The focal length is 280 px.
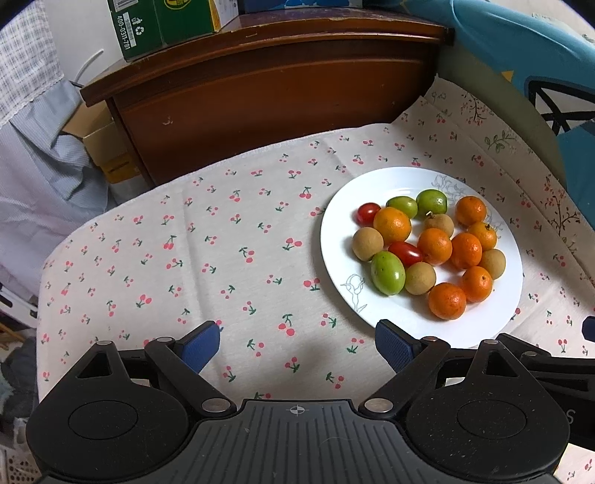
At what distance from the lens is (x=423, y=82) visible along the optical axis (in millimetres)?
320

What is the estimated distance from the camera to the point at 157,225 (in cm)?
28.3

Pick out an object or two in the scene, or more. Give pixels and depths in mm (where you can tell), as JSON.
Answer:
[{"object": "dark wooden cabinet", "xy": [268, 100], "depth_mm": 316}, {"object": "white plate", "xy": [402, 319]}]

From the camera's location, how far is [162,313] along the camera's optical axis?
0.738 ft

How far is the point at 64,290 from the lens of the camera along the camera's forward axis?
243 millimetres

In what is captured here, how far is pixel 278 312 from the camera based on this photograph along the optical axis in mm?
220

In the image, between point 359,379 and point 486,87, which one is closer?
point 359,379

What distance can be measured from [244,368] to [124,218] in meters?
0.24

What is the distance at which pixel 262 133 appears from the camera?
14.00 inches

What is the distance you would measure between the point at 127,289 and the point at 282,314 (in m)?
0.16

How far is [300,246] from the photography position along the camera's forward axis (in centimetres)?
25.4

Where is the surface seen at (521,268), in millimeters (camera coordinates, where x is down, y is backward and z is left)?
(11, -206, -218)

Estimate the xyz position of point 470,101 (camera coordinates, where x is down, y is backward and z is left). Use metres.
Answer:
(-0.198, -0.264, -0.219)

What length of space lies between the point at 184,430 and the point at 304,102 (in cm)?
37.1

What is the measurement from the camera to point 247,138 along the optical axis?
356 millimetres

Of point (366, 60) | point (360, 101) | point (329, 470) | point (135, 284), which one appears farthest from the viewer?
point (360, 101)

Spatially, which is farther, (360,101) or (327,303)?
(360,101)

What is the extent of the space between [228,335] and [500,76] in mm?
397
